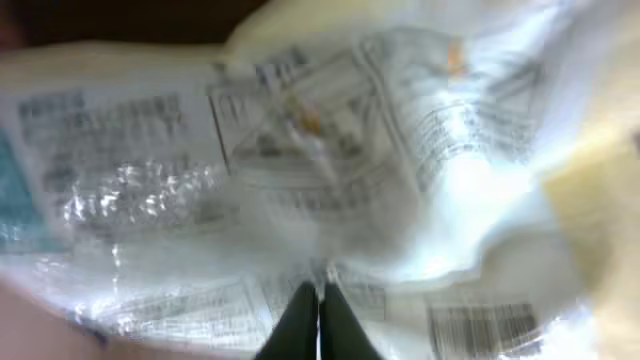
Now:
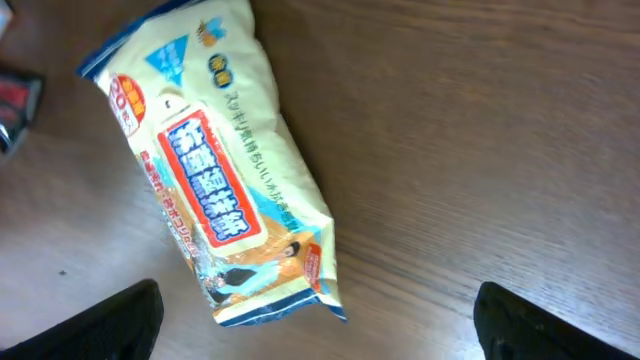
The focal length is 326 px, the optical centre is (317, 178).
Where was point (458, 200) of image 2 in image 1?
out of view
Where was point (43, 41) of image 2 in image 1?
out of view
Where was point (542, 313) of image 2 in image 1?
on the gripper
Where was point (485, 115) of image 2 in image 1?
out of view
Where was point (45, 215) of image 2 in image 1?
out of view
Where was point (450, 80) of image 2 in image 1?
out of view
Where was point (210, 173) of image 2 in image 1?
out of view
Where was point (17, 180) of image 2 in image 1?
out of view
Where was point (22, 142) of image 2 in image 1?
out of view
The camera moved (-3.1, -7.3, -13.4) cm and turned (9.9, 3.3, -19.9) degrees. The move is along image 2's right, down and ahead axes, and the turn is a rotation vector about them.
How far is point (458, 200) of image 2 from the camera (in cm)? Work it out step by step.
Same point in image 1: out of view, so can't triangulate
Depth ~ 19.9 cm
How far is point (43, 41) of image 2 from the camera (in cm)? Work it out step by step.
Same point in image 1: out of view, so can't triangulate
Depth ~ 27.8 cm
